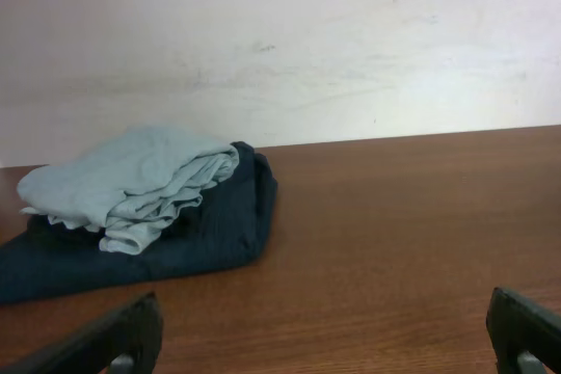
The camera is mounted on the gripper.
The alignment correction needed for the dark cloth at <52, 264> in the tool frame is 10 inches left and 5 inches down.
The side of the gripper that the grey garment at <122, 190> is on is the left.
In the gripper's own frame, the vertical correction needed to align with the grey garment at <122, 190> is 3 inches down.
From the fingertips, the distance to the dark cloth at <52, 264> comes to 13 inches.
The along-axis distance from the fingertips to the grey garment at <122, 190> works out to 8 inches.
